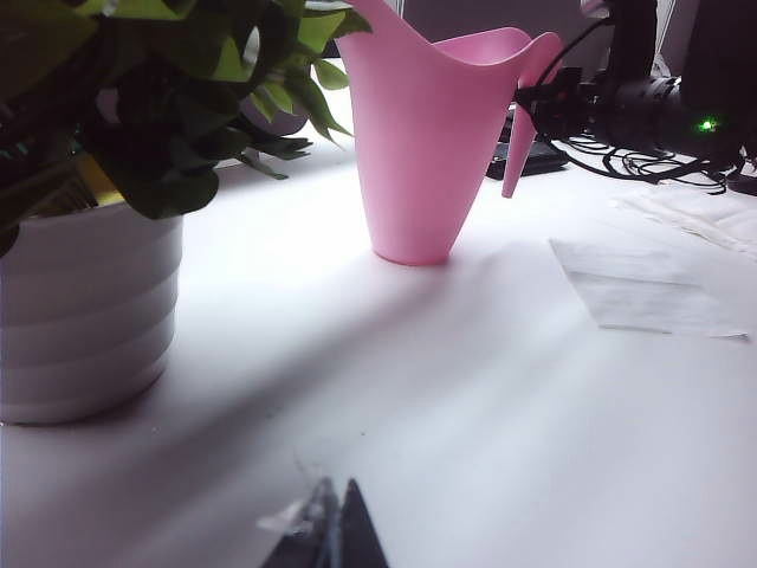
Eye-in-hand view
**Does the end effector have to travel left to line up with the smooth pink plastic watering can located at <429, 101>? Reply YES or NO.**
NO.

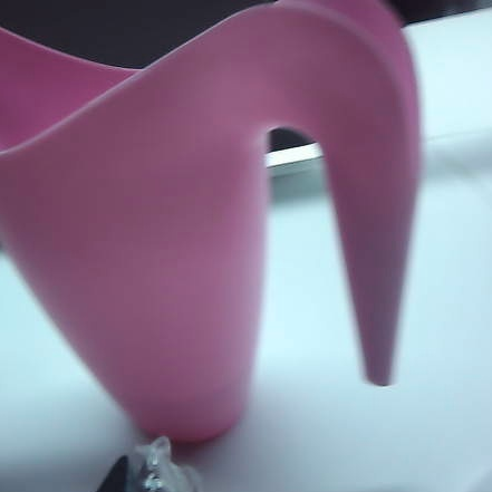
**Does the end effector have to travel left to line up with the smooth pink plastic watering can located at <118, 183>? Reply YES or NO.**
YES.

